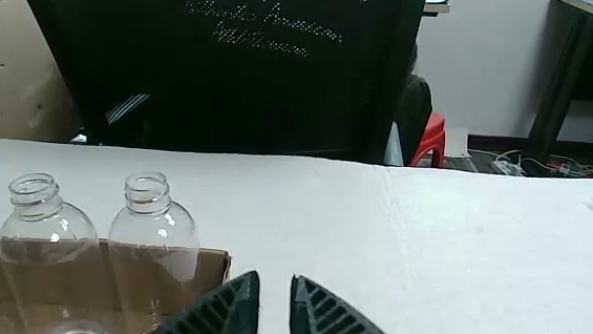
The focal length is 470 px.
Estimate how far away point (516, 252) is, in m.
0.375
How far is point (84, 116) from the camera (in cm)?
70.5
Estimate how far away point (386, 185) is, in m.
0.450
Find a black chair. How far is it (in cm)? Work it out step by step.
Position in the image: (225, 45)
Edge pixels: (56, 62), (407, 62)
Span in the image = 407 - 56 = 351 px
Actual span ~ 46.7 cm
Depth = focal length * actual span / span in the image = 470 * 46.7 / 351 = 62.5 cm
